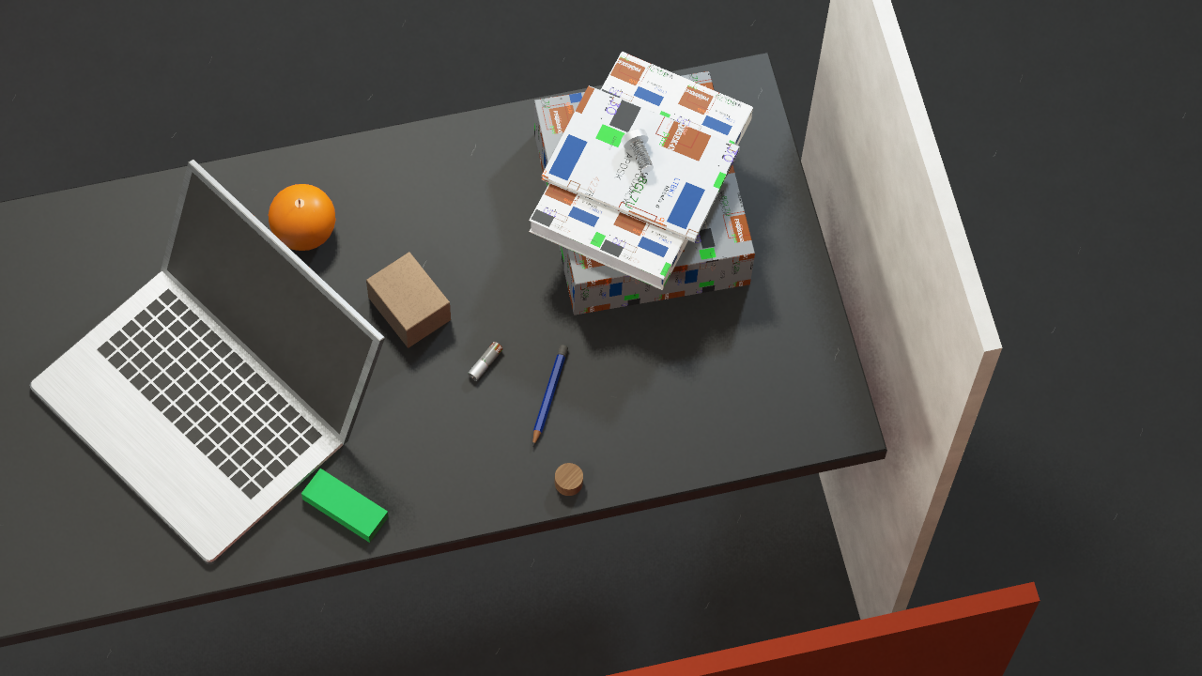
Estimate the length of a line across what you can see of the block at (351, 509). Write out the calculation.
Real size ≈ 9.7 cm
Edges: (309, 482), (379, 527)
Apparent size = √((379 − 309)² + (527 − 482)²) = 83 px
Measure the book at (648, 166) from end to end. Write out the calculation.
Real size ≈ 19.2 cm
Edges: (564, 132), (716, 194)
Apparent size = √((716 − 564)² + (194 − 132)²) = 164 px
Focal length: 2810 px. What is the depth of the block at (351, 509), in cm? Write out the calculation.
Distance = focal length × real size / apparent size = 2810 × 9.7 / 83 = 328.4 cm
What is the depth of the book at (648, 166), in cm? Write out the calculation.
Distance = focal length × real size / apparent size = 2810 × 19.2 / 164 = 329.0 cm
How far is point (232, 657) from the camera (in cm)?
397.6
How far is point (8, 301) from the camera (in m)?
3.293
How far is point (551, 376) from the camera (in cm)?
325.9
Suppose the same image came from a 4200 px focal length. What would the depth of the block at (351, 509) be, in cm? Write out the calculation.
Distance = focal length × real size / apparent size = 4200 × 9.7 / 83 = 490.8 cm
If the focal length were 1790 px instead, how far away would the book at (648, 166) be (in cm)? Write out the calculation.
Distance = focal length × real size / apparent size = 1790 × 19.2 / 164 = 209.6 cm
